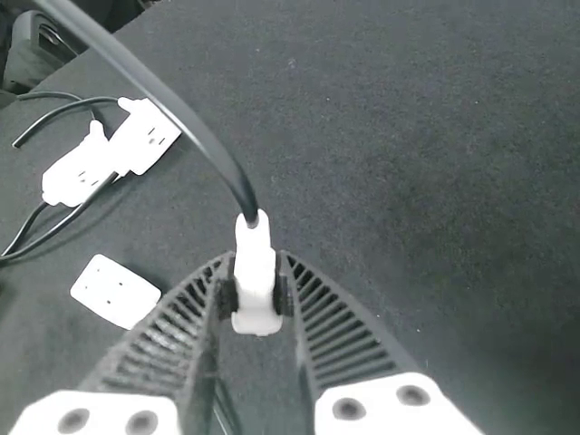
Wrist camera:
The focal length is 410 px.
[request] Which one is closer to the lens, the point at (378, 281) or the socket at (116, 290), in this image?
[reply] The nearer one is the point at (378, 281).
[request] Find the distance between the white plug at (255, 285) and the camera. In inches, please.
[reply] It's about 4.9 inches away.
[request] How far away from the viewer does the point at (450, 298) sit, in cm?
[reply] It's about 19.3 centimeters away.
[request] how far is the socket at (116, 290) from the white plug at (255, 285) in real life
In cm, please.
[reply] roughly 15.0 centimeters
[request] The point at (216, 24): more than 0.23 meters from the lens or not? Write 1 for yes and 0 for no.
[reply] 1
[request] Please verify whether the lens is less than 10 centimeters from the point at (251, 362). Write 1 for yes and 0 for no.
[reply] 0
